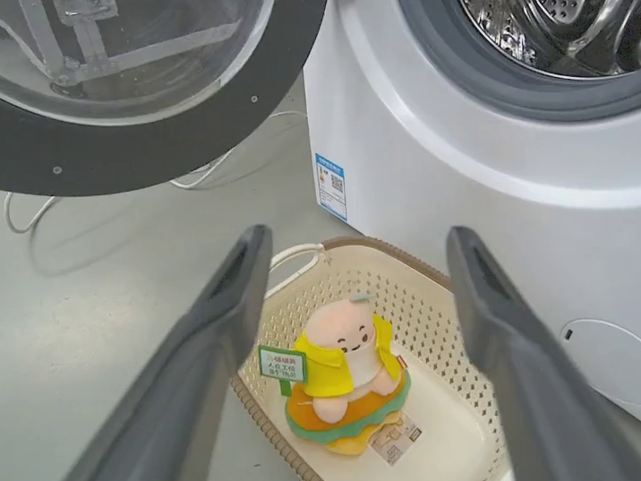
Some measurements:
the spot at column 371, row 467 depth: 48.6 centimeters
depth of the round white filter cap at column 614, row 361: 45.3 centimeters
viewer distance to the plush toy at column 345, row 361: 44.2 centimeters
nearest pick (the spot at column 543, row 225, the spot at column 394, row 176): the spot at column 543, row 225
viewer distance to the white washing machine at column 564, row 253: 43.2 centimeters
